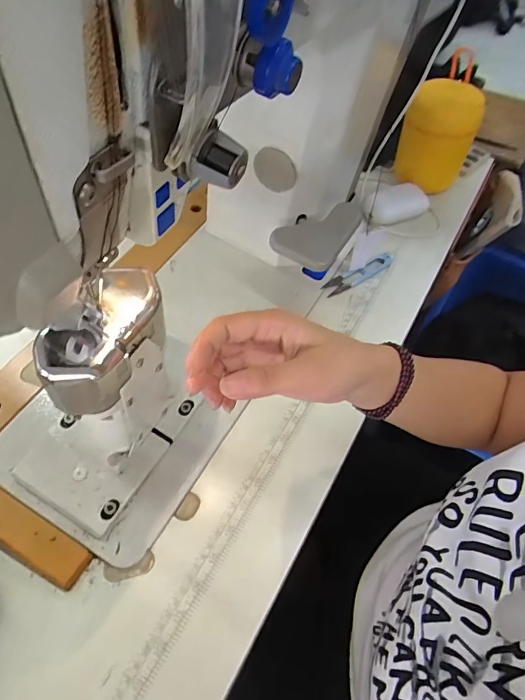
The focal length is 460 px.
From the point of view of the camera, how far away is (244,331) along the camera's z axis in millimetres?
290

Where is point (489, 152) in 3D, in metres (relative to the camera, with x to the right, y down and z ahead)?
(0.350, -0.305, 0.713)

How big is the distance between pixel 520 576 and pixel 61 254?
0.956 feet

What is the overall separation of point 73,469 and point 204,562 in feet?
0.468

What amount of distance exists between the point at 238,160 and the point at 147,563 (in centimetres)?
33.9

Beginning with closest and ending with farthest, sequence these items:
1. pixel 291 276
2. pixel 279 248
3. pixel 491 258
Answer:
pixel 279 248 < pixel 291 276 < pixel 491 258

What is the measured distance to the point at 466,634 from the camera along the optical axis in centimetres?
26.2

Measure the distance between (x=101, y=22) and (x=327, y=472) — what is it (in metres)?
0.390

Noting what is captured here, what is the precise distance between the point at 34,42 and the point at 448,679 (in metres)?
0.315

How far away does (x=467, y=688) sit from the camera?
0.228 m

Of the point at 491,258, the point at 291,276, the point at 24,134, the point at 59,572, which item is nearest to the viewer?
the point at 24,134

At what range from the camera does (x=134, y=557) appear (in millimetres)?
394

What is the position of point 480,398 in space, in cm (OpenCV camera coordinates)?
(19.1, 4.2, 40.4)

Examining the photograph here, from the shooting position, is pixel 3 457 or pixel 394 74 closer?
pixel 3 457

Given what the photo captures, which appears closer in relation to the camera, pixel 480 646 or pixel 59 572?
pixel 480 646

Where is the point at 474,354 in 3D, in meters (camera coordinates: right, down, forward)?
(0.278, 0.006, 0.607)

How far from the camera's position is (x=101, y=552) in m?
0.393

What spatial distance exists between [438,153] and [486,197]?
7.60 inches

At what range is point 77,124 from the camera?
149 mm

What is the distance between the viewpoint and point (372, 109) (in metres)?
0.545

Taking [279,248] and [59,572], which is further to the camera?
[279,248]

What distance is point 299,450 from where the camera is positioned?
1.467 ft

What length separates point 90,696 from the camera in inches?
13.46
